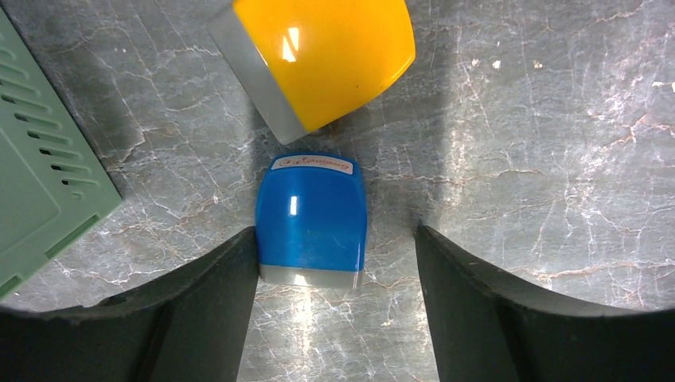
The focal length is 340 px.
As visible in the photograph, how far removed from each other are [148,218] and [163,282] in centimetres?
8.2

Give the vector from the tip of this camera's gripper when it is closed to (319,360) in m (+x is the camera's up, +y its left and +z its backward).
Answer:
(-0.079, 0.012, -0.049)

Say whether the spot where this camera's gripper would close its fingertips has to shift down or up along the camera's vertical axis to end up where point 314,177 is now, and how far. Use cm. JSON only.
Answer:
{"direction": "up", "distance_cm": 2.4}

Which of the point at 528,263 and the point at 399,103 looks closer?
the point at 399,103

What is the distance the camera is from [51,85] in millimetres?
130

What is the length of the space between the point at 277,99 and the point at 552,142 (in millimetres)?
101

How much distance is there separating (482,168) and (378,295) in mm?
80

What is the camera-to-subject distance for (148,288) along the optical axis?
85mm

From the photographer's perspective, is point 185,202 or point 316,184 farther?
point 185,202

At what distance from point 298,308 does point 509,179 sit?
0.119 meters

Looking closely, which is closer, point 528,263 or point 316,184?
point 316,184

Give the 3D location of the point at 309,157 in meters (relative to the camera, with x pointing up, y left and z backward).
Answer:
(0.012, 0.012, -0.125)

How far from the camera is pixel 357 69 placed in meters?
0.099

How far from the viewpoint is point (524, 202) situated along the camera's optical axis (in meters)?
0.141

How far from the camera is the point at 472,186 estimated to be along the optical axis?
0.139 m

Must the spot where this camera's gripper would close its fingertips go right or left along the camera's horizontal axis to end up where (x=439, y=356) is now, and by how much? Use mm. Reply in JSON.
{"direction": "right", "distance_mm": 36}

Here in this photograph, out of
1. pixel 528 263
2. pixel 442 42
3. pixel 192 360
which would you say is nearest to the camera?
pixel 192 360

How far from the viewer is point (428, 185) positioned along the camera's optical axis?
0.458ft

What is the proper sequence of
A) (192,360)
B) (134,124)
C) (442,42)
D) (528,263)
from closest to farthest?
(192,360) < (442,42) < (134,124) < (528,263)

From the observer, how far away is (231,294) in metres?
0.110

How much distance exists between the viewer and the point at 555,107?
0.399ft

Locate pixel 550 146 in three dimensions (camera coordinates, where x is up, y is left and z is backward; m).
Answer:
(0.017, -0.078, -0.129)

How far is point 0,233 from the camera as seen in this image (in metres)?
0.105

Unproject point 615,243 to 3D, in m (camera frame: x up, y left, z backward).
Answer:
(-0.022, -0.118, -0.147)

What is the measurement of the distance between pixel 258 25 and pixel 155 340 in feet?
0.266

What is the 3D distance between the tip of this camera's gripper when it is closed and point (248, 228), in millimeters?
39

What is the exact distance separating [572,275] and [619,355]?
13.2 cm
